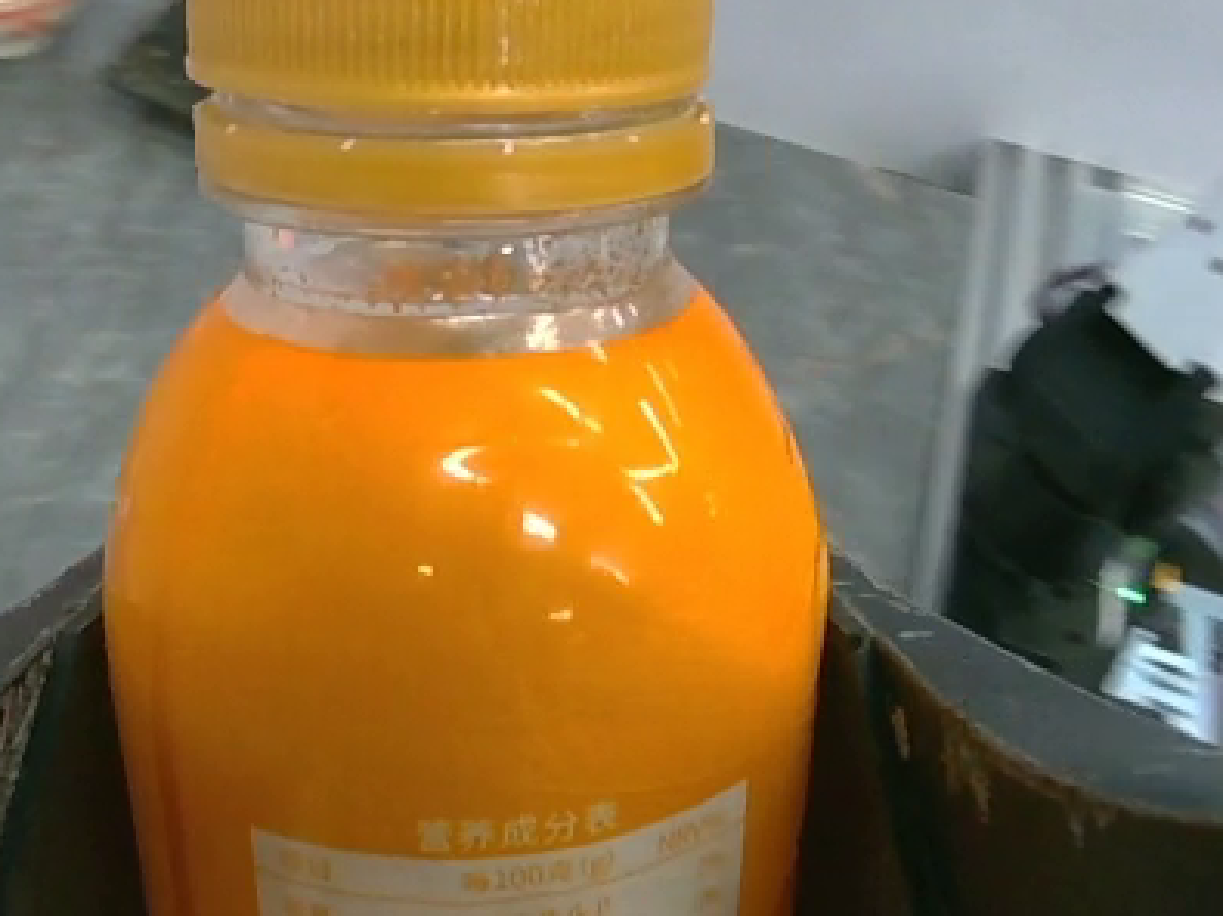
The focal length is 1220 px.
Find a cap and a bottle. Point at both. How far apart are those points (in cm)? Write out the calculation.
Cap: pixel (478, 54), depth ≈ 7.8 cm
Bottle: pixel (462, 580), depth ≈ 8.1 cm
Difference across the image ≈ 3.4 cm
Depth difference = 8.1 − 7.8 = 0.3 cm
Total distance = √(difference across the image² + depth difference²) = √(3.4² + 0.3²) = 3.4 cm
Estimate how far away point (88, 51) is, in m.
0.76
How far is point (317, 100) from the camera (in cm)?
8.0
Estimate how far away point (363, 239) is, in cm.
8.6
